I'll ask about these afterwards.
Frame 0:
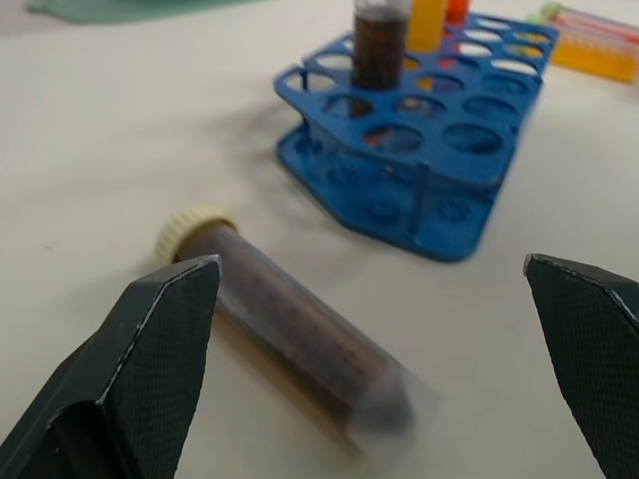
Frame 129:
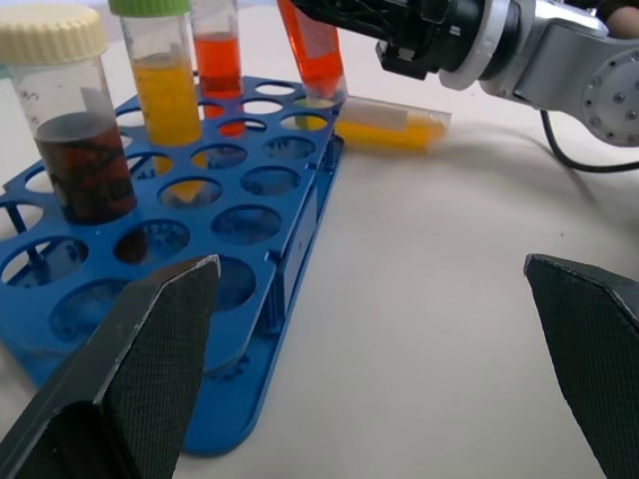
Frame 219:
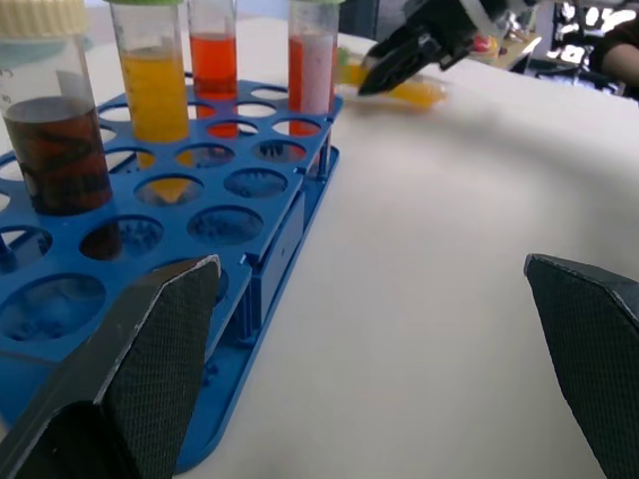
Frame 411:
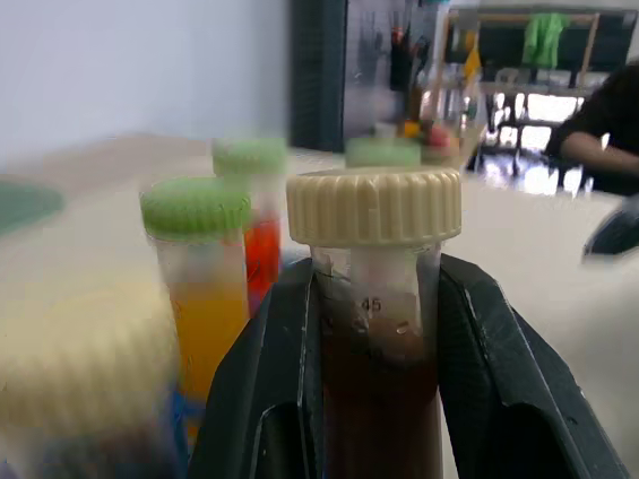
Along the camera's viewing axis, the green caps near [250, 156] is 206 millimeters out.
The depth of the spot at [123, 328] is 81 millimeters.
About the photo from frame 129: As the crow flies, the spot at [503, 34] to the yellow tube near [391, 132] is 107 millimeters.
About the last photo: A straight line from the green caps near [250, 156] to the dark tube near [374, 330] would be 144 millimeters long.
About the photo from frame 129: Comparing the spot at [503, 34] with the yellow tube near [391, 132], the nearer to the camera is the spot at [503, 34].
